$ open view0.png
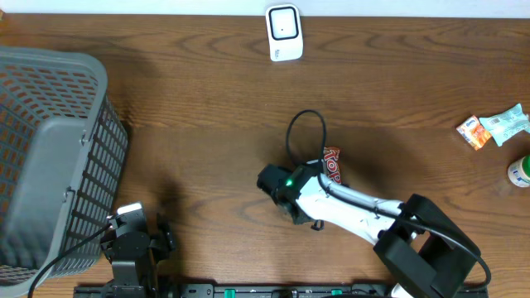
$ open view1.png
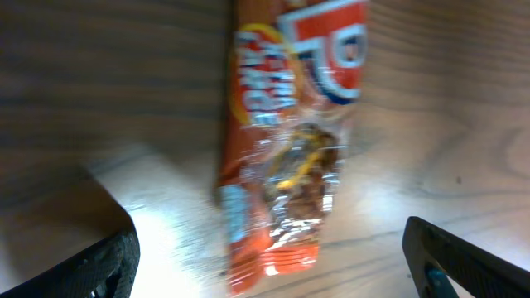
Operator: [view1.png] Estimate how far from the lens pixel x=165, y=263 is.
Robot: 105 millimeters
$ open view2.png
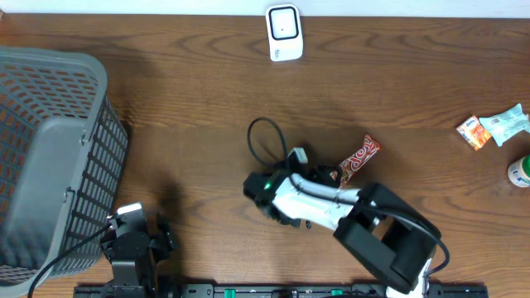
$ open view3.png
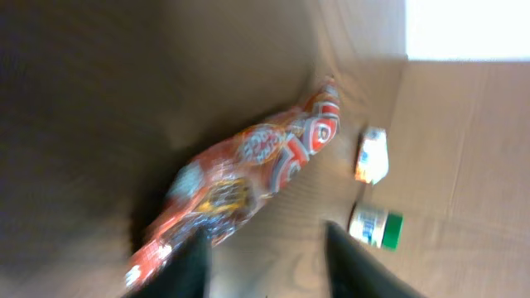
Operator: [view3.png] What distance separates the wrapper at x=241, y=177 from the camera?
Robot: 126 millimeters
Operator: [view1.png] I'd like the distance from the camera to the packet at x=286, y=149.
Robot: 96 millimeters
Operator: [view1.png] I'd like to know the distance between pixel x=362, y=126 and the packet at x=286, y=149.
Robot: 54 millimeters
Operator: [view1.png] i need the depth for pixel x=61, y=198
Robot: 83 millimeters
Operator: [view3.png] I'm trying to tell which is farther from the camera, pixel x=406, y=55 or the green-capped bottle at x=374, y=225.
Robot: Pixel x=406, y=55
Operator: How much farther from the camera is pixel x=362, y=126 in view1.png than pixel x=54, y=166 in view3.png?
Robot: 50 millimeters
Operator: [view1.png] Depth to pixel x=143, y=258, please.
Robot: 100 millimeters
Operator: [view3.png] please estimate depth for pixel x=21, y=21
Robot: 69 millimeters
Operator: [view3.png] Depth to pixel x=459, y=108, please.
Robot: 656 millimeters
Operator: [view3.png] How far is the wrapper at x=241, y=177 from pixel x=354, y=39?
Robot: 259 millimeters
